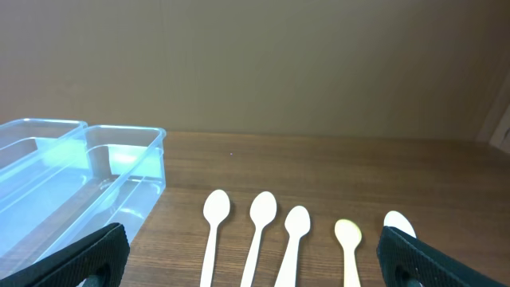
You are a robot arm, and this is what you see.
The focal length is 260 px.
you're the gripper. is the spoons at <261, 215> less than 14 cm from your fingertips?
no
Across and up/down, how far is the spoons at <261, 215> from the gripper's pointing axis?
1.1 cm right, then 17.1 cm down
